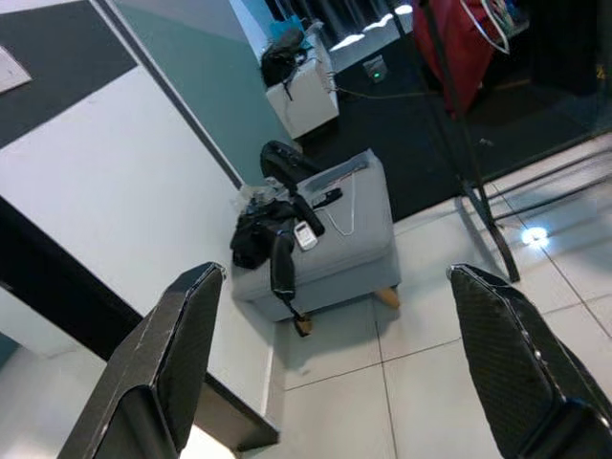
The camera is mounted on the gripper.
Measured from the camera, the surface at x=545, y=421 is 7cm away.
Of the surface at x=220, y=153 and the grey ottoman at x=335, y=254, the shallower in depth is the grey ottoman at x=335, y=254.
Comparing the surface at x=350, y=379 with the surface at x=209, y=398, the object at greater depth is the surface at x=350, y=379.
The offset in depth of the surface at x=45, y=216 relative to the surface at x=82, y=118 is -17cm.
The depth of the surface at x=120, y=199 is 90cm.
